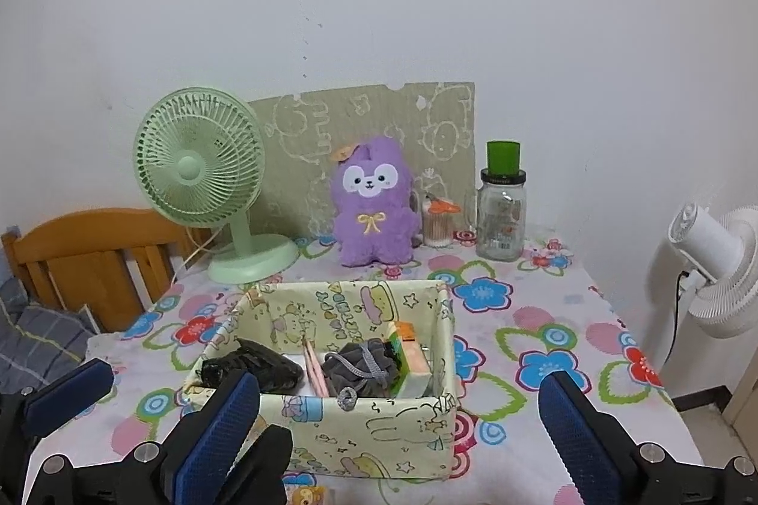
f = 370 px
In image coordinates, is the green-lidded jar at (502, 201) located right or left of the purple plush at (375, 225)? right
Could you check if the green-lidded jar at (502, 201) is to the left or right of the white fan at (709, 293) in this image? left
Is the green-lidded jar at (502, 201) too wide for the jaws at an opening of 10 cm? no
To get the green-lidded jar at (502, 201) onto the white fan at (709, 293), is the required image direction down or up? down
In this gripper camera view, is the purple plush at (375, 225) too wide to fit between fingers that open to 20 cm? no
